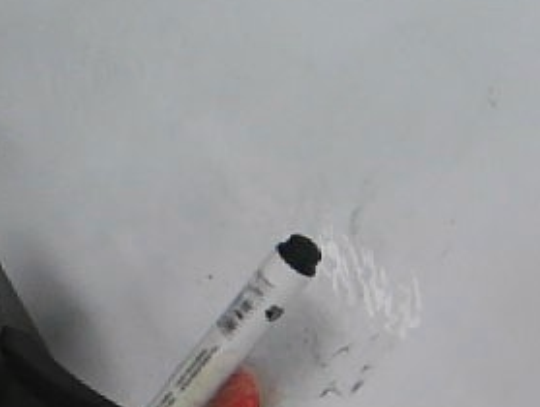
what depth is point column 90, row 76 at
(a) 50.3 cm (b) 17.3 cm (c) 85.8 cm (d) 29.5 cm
(a) 50.3 cm
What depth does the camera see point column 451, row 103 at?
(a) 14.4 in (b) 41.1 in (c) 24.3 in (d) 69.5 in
(a) 14.4 in
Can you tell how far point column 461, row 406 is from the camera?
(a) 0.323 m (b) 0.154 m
(a) 0.323 m
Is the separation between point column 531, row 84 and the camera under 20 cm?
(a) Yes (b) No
(b) No
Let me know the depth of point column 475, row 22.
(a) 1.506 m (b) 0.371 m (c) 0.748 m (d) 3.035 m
(b) 0.371 m
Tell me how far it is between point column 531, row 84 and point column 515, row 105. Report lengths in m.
0.010 m.
